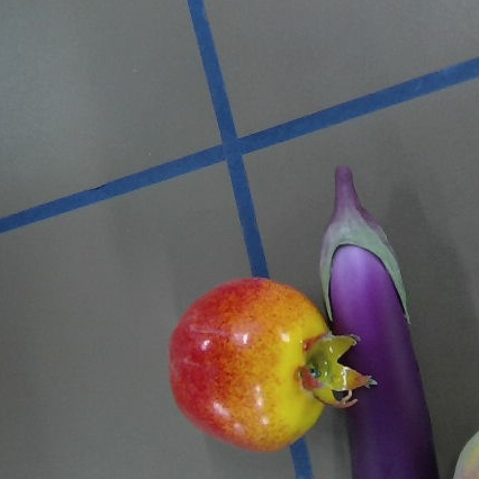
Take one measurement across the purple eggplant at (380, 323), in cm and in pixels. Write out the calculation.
Real span ≈ 3.6 cm
Opposite edges: (335, 331), (408, 319)
Span in the image = √((408 - 335)² + (331 - 319)²) = 74 px
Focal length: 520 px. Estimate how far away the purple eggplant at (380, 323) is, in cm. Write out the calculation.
Distance from the camera = focal length × real span / span in the image = 520 × 3.6 / 74 = 25.3 cm
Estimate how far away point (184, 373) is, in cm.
23.0
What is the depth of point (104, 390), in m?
0.319
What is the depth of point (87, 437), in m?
0.321
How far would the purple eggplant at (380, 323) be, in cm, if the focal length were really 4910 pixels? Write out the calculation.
Distance from the camera = focal length × real span / span in the image = 4910 × 3.6 / 74 = 238.9 cm
